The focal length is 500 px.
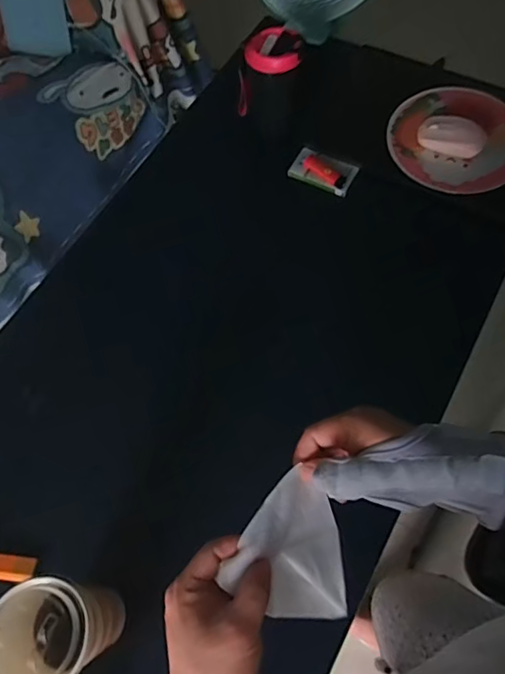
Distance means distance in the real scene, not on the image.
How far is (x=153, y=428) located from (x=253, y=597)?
0.315 meters

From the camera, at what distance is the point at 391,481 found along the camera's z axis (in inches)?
14.31

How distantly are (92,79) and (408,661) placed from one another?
4.716 ft

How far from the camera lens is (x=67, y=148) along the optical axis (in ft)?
4.262

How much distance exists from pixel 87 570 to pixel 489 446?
446 millimetres

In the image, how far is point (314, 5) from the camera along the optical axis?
833 millimetres

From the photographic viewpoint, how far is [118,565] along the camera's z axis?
1.879ft

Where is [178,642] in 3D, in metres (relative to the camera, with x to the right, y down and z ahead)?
(-0.050, 0.207, 0.340)

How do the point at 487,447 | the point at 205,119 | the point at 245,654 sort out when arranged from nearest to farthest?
the point at 245,654 < the point at 487,447 < the point at 205,119

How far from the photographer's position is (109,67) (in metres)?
1.361

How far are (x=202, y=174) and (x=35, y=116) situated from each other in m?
0.675

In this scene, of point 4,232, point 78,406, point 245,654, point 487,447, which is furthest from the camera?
point 4,232

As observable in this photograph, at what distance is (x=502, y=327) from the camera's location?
1.918m

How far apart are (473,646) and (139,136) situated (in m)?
1.445

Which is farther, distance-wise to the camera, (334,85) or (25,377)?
(334,85)

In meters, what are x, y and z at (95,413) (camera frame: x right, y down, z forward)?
(-0.194, 0.094, 0.617)

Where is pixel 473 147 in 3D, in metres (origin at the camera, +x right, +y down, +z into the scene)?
(0.331, -0.283, 0.749)

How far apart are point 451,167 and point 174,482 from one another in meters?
0.613

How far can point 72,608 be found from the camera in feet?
1.377

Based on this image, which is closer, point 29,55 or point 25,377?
point 25,377

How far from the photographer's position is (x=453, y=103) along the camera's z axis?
81.1cm

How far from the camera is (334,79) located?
0.920m
